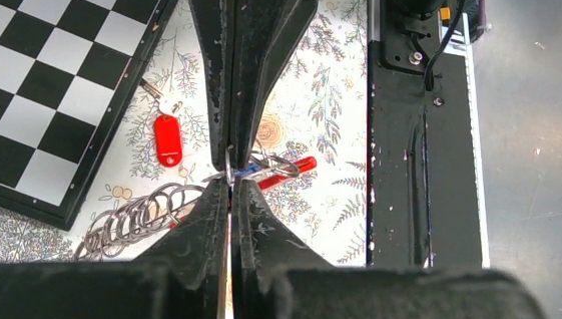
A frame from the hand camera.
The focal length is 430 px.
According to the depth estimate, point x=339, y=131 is 43.9 centimeters from the camera.
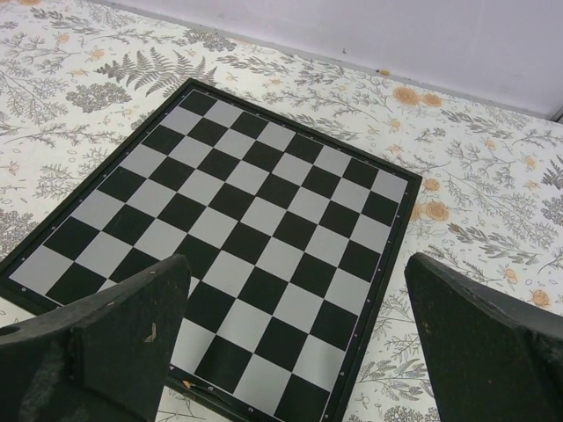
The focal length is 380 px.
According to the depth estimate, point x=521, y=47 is 51.9 centimeters from the camera.
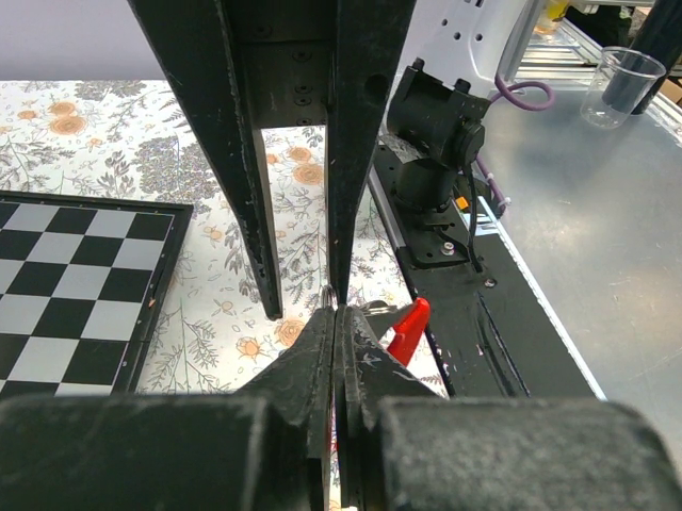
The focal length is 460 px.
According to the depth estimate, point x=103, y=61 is 64.9 centimeters from the camera.
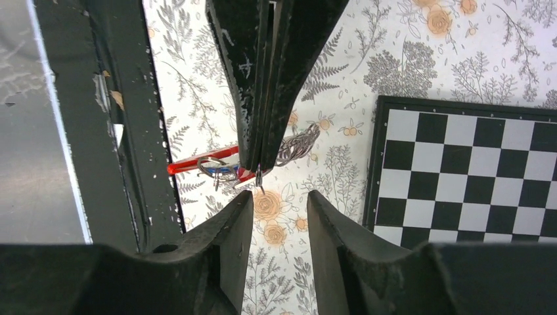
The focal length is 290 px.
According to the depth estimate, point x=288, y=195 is 36.6 centimeters from the camera.
